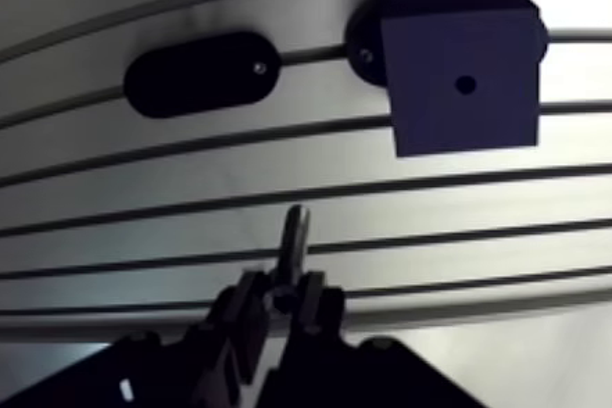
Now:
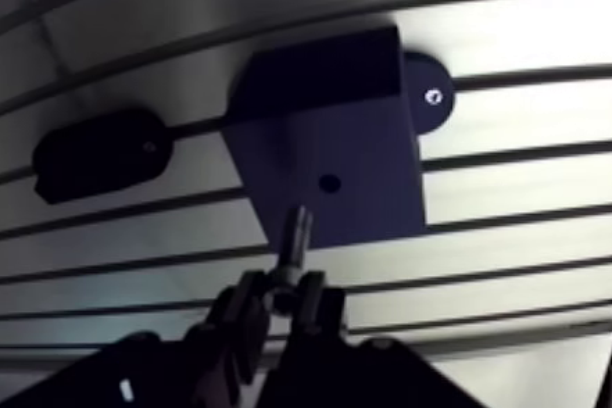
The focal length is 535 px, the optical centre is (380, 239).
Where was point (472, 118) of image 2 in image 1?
[557, 70]
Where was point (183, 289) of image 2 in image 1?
[249, 236]
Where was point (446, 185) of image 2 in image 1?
hidden
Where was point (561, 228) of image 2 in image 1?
out of view
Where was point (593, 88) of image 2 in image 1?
out of view
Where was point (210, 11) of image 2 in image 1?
out of view
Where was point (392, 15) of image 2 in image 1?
out of view
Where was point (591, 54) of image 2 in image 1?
out of view
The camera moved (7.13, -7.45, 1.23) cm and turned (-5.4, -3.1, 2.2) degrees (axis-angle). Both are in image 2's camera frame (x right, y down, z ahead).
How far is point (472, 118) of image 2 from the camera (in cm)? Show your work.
Same point in image 1: (557, 70)
Lens distortion: too large to triangulate
Depth ≈ 28.0 cm
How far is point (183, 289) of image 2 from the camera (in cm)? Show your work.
Same point in image 1: (249, 236)
Lens distortion: too large to triangulate
Depth ≈ 38.5 cm
